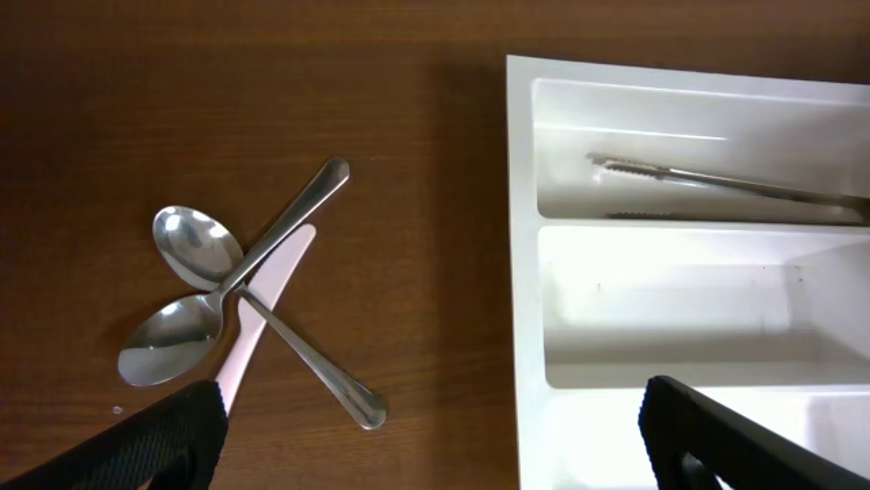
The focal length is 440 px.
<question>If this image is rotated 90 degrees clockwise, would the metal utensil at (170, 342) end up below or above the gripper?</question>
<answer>above</answer>
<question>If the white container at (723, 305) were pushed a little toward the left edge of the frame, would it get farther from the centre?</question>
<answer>no</answer>
